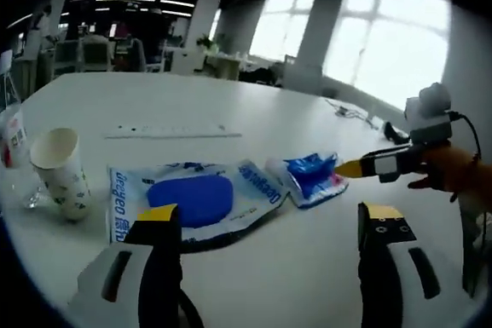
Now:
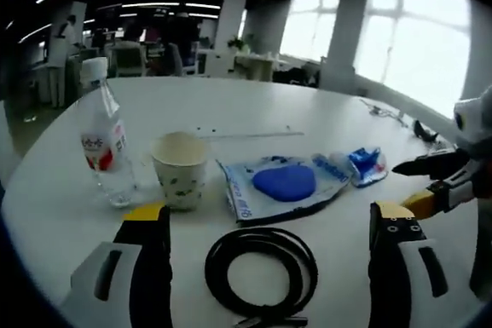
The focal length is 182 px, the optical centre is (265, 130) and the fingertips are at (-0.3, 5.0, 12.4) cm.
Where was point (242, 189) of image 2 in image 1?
[130, 204]
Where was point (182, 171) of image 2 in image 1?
[49, 175]
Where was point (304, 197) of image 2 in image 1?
[211, 222]
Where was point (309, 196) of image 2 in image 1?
[218, 222]
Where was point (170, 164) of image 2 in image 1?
[36, 163]
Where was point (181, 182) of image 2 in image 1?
[52, 188]
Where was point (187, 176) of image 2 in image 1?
[54, 181]
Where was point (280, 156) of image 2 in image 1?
[196, 162]
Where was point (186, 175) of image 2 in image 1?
[53, 179]
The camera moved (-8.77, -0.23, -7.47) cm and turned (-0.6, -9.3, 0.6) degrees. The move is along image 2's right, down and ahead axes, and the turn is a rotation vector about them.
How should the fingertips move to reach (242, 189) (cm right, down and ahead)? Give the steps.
In image 1: (130, 204)
Lens distortion: too large to triangulate
Depth ≈ 23.9 cm
Right of the camera ≈ -3.1 cm
Down from the camera ≈ 8.2 cm
From the fingertips = (right, down, depth) − fingertips = (-3.1, 8.2, 23.9) − (-0.3, 5.0, 12.4) = (-2.8, 3.2, 11.5) cm
Between the fingers? no
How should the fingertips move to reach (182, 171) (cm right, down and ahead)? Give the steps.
In image 1: (49, 175)
Lens distortion: too large to triangulate
Depth ≈ 16.0 cm
Right of the camera ≈ -8.1 cm
Down from the camera ≈ 4.0 cm
From the fingertips = (right, down, depth) − fingertips = (-8.1, 4.0, 16.0) − (-0.3, 5.0, 12.4) = (-7.8, -1.0, 3.6) cm
Between the fingers? no
